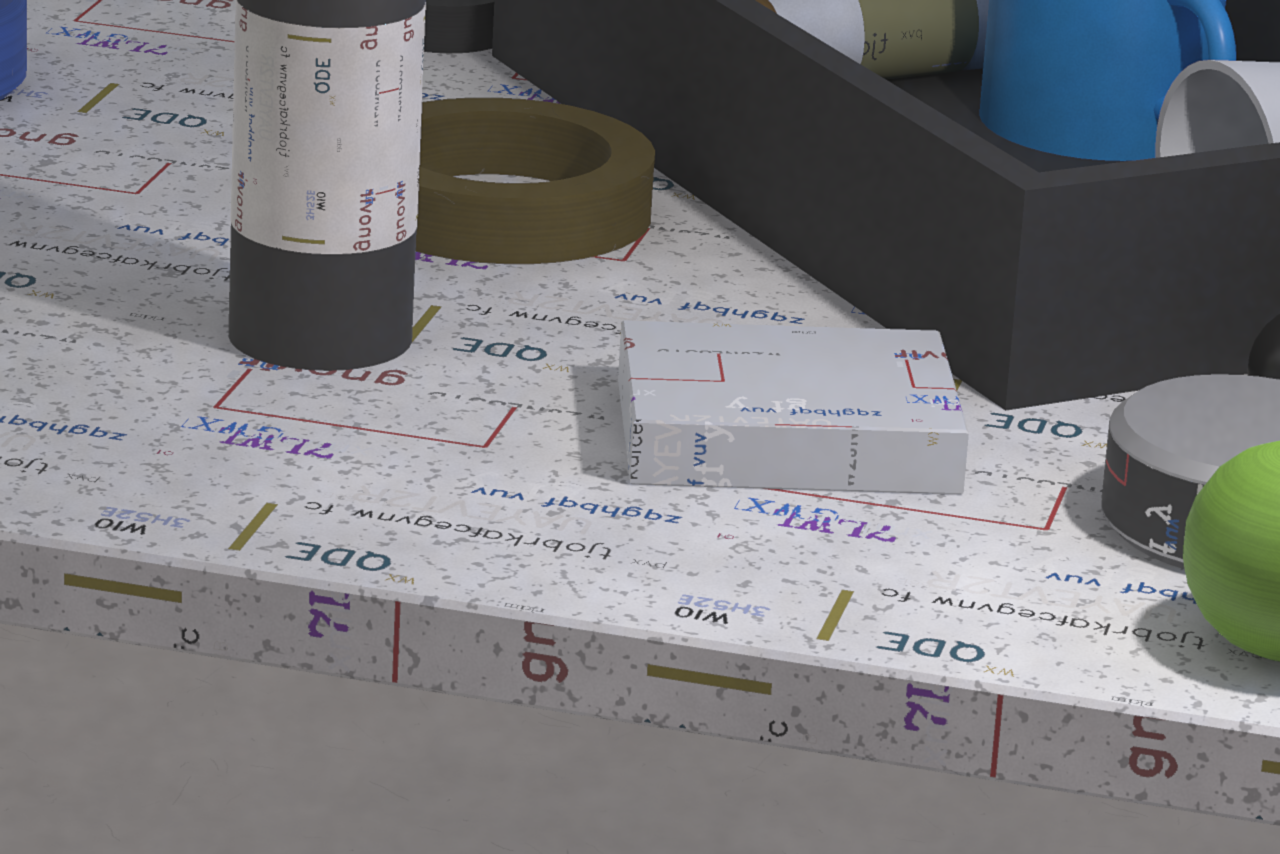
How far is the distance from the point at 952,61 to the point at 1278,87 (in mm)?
227

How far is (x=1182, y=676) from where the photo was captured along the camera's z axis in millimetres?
1351

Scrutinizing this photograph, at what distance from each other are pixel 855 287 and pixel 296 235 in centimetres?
20.5

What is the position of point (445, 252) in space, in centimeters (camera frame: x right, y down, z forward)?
(-6.6, -6.0, 162.9)

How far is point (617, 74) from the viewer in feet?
5.720

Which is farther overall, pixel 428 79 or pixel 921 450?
pixel 428 79

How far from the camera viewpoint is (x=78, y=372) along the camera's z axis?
1.516m

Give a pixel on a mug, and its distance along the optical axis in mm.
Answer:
(1092,70), 1741 mm

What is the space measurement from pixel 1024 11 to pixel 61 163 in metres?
0.355

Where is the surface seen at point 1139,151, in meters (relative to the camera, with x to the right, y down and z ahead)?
(0.184, -0.101, 1.754)

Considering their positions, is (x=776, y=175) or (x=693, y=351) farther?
(x=776, y=175)

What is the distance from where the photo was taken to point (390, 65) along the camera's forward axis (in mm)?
1498

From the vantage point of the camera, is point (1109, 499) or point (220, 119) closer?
point (1109, 499)

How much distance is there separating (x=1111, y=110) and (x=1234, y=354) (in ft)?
0.672

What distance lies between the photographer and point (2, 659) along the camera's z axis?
2.991 m

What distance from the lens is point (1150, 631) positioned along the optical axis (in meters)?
1.378

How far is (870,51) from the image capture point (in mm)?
1798

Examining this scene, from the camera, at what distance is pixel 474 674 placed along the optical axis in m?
1.376
